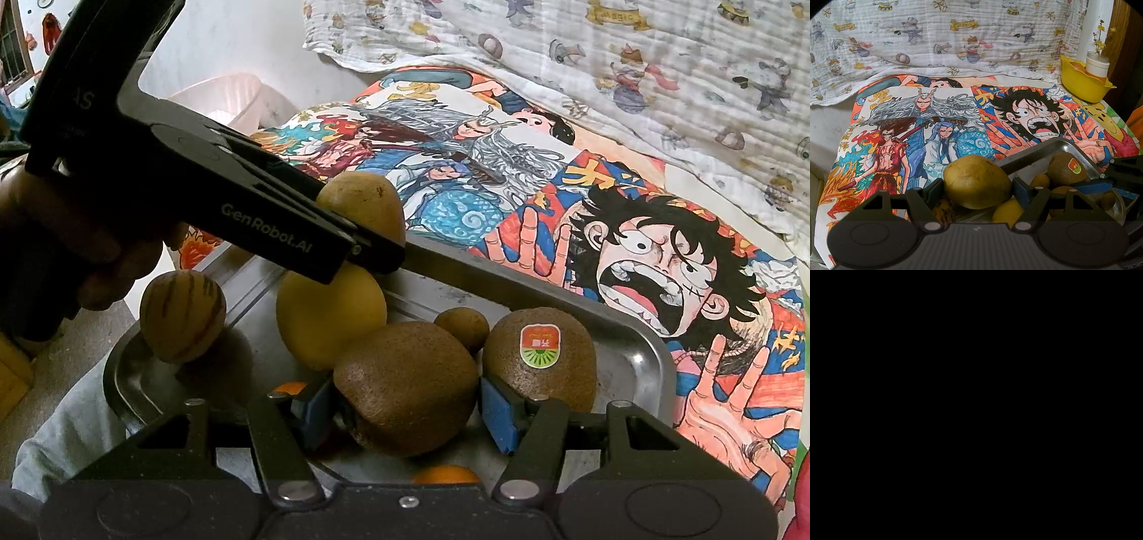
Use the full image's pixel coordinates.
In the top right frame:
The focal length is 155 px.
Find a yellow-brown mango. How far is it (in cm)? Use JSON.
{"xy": [976, 182], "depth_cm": 13.0}
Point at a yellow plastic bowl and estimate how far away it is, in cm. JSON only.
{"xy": [1080, 87], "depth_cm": 38.0}
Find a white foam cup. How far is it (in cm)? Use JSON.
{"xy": [1097, 64], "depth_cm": 31.1}
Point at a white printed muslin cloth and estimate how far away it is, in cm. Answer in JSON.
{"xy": [935, 41], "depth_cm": 30.6}
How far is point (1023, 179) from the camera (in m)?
0.21
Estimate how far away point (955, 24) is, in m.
0.29
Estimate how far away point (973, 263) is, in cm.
3.8
